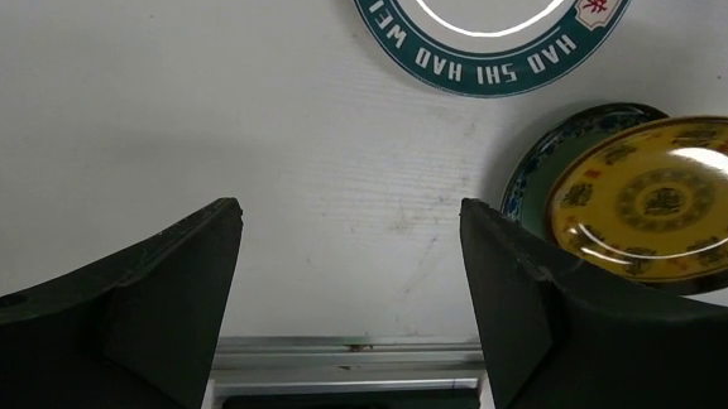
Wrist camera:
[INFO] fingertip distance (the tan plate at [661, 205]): 26.8 centimeters
